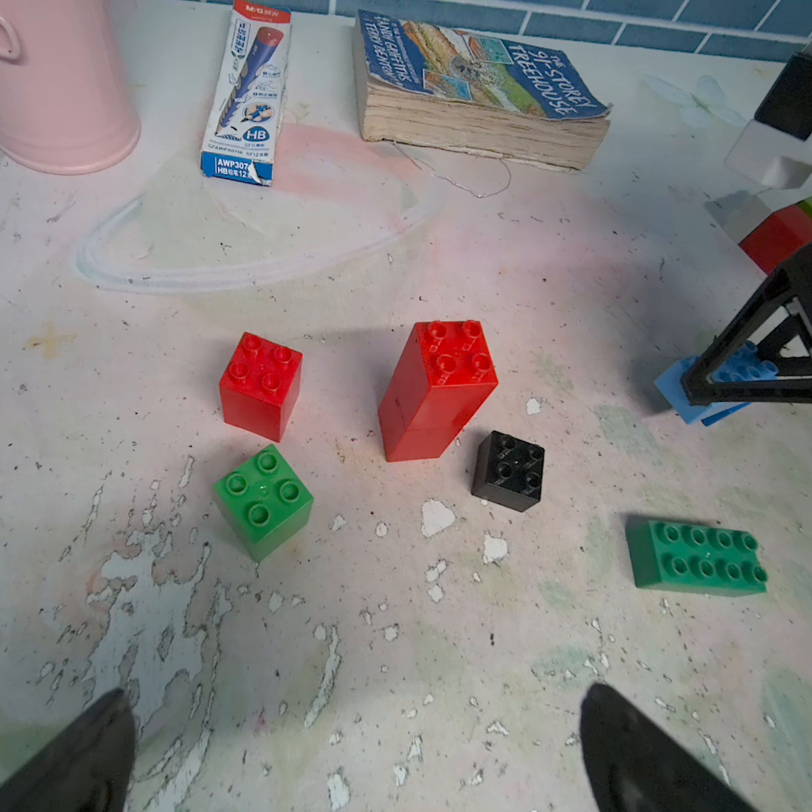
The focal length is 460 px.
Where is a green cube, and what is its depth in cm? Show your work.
Pixel: (260, 494)
Opposite edges: (232, 526), (298, 479)
Size in the image = √((298 - 232)² + (526 - 479)²) = 81 px
True size ≈ 3.3 cm
Depth = focal length · true size / size in the image = 460 · 3.3 / 81 = 18.7 cm
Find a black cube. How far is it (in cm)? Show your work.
Pixel: (509, 463)
Opposite edges: (476, 461), (541, 481)
Size in the image = √((541 - 476)² + (481 - 461)²) = 68 px
True size ≈ 3.5 cm
Depth = focal length · true size / size in the image = 460 · 3.5 / 68 = 23.7 cm
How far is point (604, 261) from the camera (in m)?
0.36
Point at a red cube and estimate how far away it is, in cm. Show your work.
Pixel: (260, 376)
Opposite edges: (243, 428), (276, 343)
Size in the image = √((276 - 243)² + (428 - 343)²) = 91 px
True size ≈ 4.7 cm
Depth = focal length · true size / size in the image = 460 · 4.7 / 91 = 23.8 cm
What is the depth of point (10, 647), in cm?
19.6
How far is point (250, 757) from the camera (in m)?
0.19
